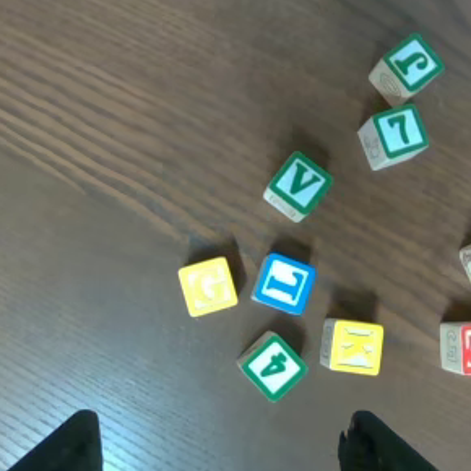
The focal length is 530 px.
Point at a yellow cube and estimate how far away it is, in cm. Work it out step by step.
Location: (208, 289)
Endpoints: (201, 263), (214, 310)
Apparent span = √((214 − 201)² + (310 − 263)²) = 49 px
Actual span ≈ 2.9 cm
Depth = focal length × actual span ÷ apparent span = 530 × 2.9 ÷ 49 = 31.4 cm
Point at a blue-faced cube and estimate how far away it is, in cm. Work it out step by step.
Location: (288, 276)
Endpoints: (260, 275), (309, 293)
Apparent span = √((309 − 260)² + (293 − 275)²) = 52 px
Actual span ≈ 3.1 cm
Depth = focal length × actual span ÷ apparent span = 530 × 3.1 ÷ 52 = 31.6 cm
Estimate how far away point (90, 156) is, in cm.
35.3
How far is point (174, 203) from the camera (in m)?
0.35
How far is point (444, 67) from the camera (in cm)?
36.6
